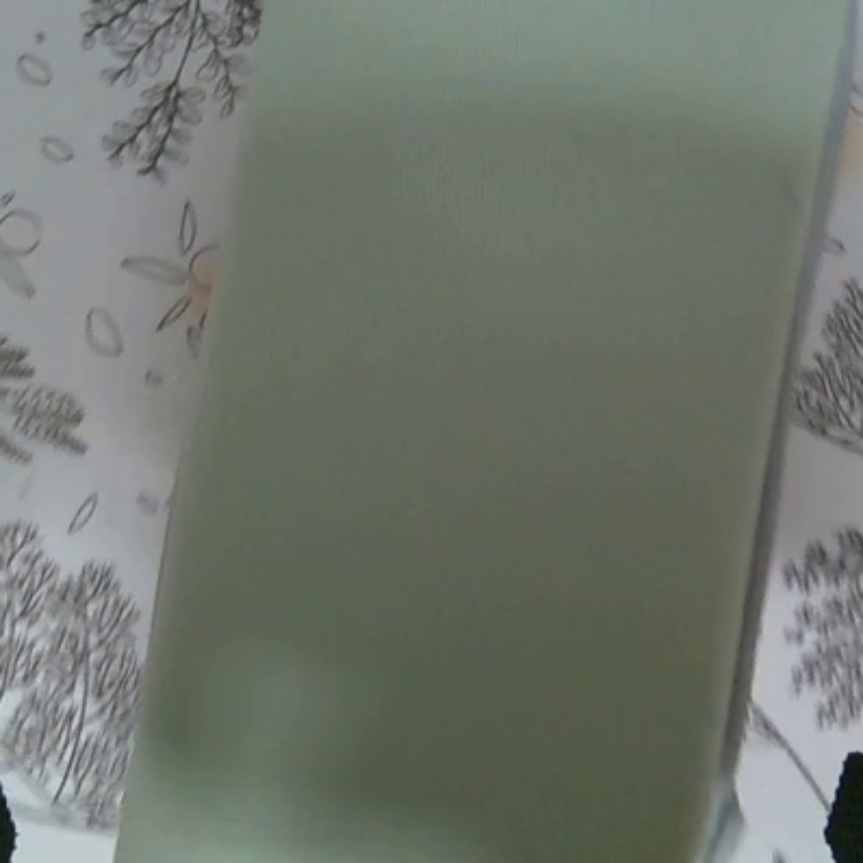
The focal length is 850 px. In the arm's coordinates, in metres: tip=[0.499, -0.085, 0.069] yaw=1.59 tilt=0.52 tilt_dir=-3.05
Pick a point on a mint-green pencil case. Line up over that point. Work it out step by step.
Mint-green pencil case: at (484, 467)
Spot straight below the gripper: (421, 790)
Offset right in the picture ≈ 0.008 m
Offset up in the picture ≈ 0.037 m
Picture right, in the arm's axes = (cos(yaw), sin(yaw)) = (cos(1.59), sin(1.59)) = (-0.019, 1.000)
Picture up, in the arm's axes = (-sin(yaw), cos(yaw)) = (-1.000, -0.019)
Move = offset right × picture right + offset up × picture up = 0.008 × (-0.019, 1.000) + 0.037 × (-1.000, -0.019) = (-0.037, 0.007) m
New position = tip + move = (0.499, -0.085) + (-0.037, 0.007) = (0.462, -0.078) m
Distance to move = √((-0.037)² + 0.007²) = 0.038 m
Lined up already (within 0.02 m)? 0.038 ≥ 0.02, so no
